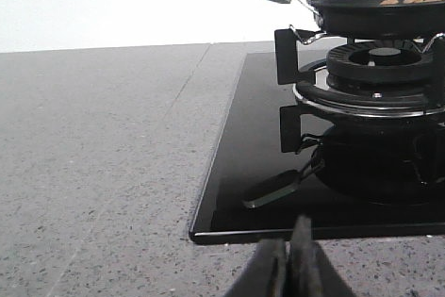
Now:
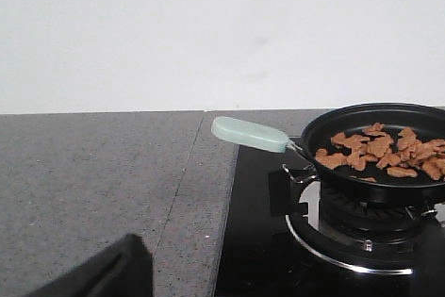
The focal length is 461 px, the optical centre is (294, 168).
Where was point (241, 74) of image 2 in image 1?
[247, 1]
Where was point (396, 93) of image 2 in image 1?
hidden
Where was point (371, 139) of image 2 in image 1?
hidden
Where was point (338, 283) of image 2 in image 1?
[348, 125]
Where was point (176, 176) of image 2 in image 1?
[183, 78]
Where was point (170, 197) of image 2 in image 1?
[177, 89]
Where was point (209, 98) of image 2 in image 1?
[216, 29]
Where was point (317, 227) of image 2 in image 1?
[325, 89]
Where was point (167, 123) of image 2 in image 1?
[174, 50]
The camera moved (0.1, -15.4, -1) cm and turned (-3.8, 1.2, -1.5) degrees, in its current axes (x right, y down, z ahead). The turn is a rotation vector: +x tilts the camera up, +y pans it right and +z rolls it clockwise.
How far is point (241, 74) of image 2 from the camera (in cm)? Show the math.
In image 1: (247, 1)
Lens distortion: small
Without the rotation = (247, 1) rotated by (3.8, -1.2, 1.5) degrees = (241, -36)
Parallax in y = -36 - 74 = -110 px
Pixels from centre = -36 - 168 = -204 px
Depth = (focal length * move down - pixels from centre * move ahead) / parallax = (461 * (-15.4) - (-204) * (-1)) / (-110) = (-7099.4 - 204) / (-110) = -7303.4 / (-110) = 66.4 cm
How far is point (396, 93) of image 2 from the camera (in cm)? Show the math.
In image 1: hidden, so can't triangulate
Depth ~ 69.4 cm
